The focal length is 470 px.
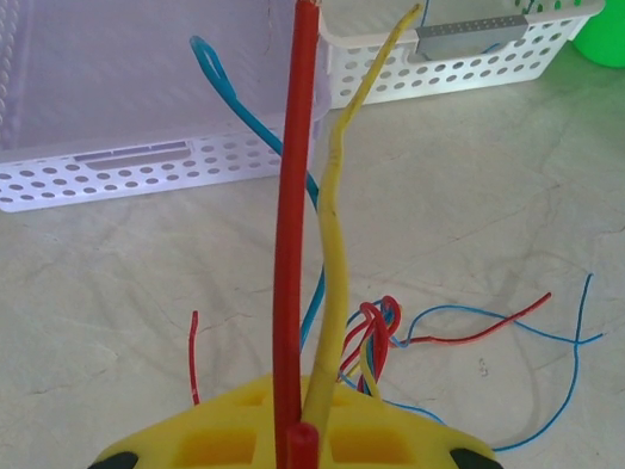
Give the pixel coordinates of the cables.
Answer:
(381, 324)

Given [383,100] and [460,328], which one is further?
[383,100]

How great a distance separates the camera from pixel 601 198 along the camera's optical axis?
365 mm

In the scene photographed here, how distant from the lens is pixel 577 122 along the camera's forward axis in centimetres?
39.5

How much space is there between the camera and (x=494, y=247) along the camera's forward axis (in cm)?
34.4

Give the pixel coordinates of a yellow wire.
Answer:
(333, 232)

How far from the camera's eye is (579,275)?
13.30 inches

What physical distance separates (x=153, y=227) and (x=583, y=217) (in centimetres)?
32.0

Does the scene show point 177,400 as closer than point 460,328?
Yes

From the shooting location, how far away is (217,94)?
0.390 m

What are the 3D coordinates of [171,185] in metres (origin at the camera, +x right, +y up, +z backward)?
(-0.105, 0.036, -0.341)

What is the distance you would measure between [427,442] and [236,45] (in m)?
0.410

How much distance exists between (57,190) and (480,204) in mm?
307

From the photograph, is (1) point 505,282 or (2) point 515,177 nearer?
(1) point 505,282

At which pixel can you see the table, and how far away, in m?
(56, 294), 0.315 m

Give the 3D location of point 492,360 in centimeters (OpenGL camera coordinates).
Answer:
(11.6, -8.2, -31.0)

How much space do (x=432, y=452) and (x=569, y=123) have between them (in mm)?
404

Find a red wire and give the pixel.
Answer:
(295, 174)

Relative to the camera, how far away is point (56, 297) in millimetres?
313

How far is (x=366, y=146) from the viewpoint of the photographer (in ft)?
1.237

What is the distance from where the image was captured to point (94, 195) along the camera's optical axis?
1.092ft

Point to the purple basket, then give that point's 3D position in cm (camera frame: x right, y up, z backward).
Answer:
(92, 168), at (-14.4, 4.3, -29.8)
